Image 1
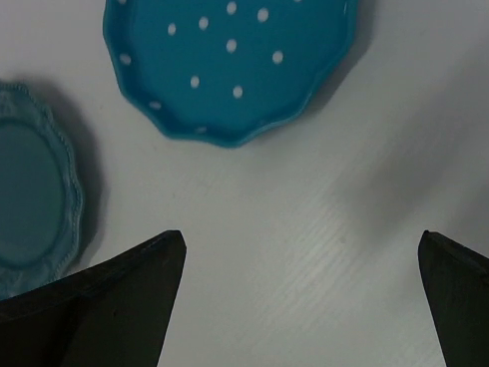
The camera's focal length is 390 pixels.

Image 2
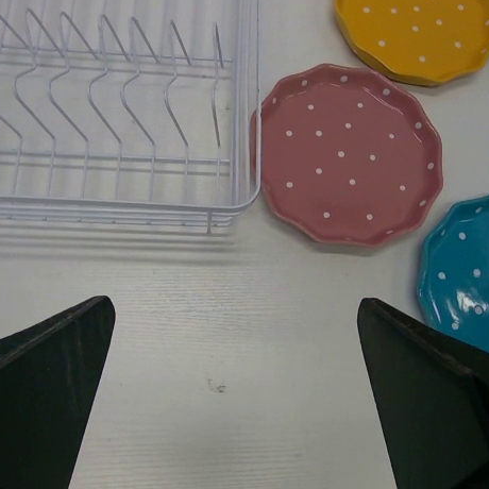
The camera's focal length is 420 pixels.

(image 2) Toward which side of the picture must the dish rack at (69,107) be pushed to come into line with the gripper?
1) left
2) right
2
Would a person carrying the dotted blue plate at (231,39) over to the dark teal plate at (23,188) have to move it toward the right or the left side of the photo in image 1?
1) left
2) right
1
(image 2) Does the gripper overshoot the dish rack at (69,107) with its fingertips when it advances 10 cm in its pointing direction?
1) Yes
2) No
2
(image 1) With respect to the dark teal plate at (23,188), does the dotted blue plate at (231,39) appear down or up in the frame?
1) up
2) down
1
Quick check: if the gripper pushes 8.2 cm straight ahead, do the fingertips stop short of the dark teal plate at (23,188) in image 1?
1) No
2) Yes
2
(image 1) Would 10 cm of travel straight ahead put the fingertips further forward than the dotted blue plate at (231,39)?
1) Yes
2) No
2
